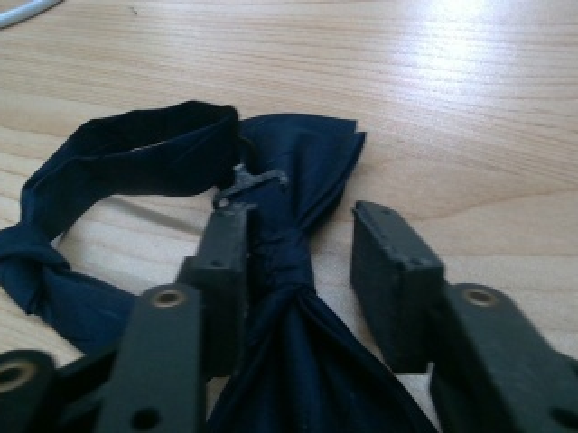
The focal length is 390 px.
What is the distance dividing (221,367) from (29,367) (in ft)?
0.104

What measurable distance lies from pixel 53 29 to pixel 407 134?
174 mm

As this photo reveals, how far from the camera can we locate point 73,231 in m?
0.122

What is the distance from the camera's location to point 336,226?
0.105m

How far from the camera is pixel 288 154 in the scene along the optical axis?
0.362 ft

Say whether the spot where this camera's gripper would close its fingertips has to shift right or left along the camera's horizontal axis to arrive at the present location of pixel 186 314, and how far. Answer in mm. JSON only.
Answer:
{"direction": "left", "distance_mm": 20}

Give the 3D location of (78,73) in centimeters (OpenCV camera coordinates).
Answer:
(-9.2, -6.3, 16.7)

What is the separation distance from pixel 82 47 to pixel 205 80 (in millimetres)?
67

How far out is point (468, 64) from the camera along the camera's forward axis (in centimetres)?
15.4

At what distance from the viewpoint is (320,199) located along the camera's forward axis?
104 millimetres

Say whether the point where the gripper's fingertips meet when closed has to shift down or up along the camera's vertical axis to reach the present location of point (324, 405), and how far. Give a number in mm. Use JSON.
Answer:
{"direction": "down", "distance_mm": 32}

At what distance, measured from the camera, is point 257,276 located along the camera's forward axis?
3.66 inches

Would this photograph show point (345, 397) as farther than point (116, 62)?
No

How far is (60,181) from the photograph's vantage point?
0.108 m

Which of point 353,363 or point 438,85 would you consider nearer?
point 353,363

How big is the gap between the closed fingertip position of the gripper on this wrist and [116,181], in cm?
5.8

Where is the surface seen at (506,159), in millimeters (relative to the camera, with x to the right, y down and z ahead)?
(71, -19, 131)

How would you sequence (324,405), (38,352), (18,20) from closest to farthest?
(38,352), (324,405), (18,20)

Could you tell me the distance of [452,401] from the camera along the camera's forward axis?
6.5 cm

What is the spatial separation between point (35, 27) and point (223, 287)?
194 millimetres

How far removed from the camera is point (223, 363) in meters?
0.073

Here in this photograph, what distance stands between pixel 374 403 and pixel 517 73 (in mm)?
133

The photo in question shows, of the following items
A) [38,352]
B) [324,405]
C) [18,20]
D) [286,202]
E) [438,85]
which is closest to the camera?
[38,352]

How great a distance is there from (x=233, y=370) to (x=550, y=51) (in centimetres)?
16.5

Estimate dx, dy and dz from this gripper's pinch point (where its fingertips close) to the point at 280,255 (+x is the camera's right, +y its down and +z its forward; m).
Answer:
(-0.005, 0.003, -0.017)

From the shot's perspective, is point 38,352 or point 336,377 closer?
point 38,352

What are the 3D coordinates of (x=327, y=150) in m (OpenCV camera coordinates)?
(0.011, -0.019, 0.115)
